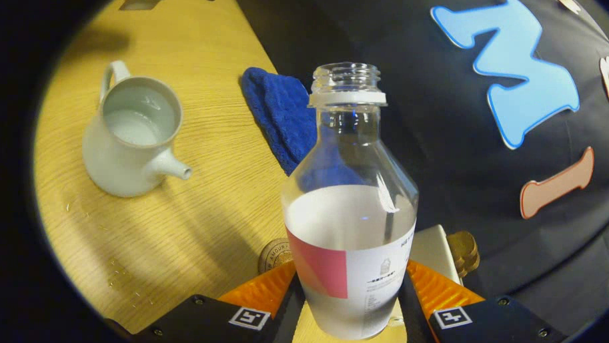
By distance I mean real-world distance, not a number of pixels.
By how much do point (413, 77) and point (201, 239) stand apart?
0.396 m

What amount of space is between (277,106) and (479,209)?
487 mm

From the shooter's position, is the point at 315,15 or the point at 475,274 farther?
the point at 475,274

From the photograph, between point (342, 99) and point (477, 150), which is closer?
point (342, 99)

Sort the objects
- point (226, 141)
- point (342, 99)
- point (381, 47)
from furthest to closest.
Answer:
point (381, 47) → point (226, 141) → point (342, 99)

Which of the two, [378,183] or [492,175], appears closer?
[378,183]

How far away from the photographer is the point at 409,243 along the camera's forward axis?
76 millimetres

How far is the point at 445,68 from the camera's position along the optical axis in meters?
0.269

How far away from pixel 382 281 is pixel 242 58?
1.303 feet

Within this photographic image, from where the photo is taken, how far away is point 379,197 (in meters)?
0.067

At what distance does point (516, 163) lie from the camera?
28.2 centimetres

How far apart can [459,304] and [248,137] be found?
0.258 meters

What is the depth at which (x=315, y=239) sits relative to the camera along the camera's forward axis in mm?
72

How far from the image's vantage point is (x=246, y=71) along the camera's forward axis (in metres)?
0.271

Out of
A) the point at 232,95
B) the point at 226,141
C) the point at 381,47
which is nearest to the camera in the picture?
the point at 226,141

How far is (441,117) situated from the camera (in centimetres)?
31.3

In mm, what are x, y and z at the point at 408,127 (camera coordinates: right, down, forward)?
(188, -94, 345)

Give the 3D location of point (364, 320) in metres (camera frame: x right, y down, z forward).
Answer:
(0.027, 0.093, 0.085)

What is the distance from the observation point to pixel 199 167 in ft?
0.565

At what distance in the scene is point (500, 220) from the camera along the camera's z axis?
341 mm

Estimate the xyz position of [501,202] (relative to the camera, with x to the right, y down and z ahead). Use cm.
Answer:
(45.3, 8.8, 32.6)

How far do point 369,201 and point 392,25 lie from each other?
38.9 cm

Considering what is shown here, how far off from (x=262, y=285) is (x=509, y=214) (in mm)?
574
